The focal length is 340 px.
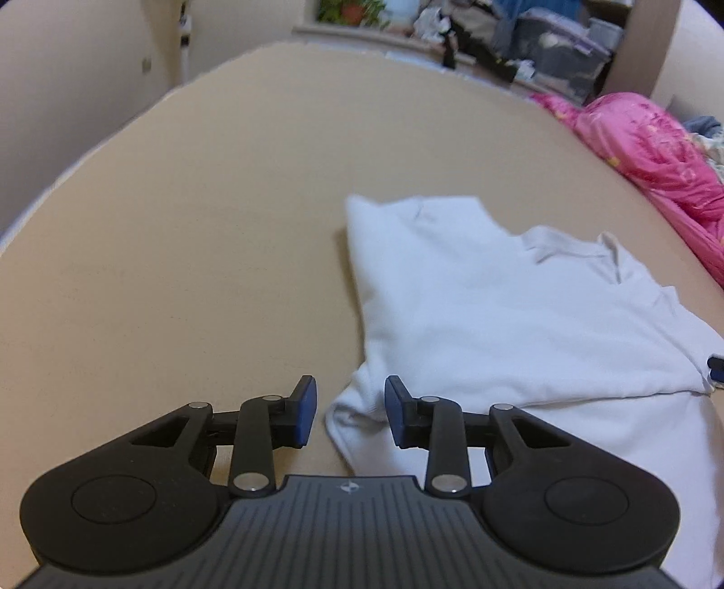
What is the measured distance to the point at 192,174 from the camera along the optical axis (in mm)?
324

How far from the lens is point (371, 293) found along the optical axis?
224mm

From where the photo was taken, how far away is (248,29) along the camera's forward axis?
131.8 cm

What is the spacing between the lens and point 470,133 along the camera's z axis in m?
0.565

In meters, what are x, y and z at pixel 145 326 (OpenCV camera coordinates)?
(-0.141, 0.017, 0.200)

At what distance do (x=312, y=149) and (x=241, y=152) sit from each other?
0.293 ft

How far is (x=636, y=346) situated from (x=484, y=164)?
13.96 inches

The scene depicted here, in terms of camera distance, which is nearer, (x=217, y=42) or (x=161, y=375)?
(x=161, y=375)

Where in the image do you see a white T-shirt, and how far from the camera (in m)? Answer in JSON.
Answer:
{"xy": [511, 317], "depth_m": 0.234}

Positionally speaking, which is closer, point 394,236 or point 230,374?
point 230,374

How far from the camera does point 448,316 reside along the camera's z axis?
0.726ft

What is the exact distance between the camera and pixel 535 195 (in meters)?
0.441

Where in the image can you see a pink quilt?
(652, 135)

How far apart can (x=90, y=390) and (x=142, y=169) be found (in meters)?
0.281

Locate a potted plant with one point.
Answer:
[348, 9]

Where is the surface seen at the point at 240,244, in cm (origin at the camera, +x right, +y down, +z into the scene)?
(-9.1, -4.8, 26.4)

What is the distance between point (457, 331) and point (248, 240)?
18.0cm

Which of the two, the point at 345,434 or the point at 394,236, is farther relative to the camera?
the point at 394,236

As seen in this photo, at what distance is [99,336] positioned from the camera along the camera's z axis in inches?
7.35

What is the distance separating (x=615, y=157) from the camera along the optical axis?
794mm
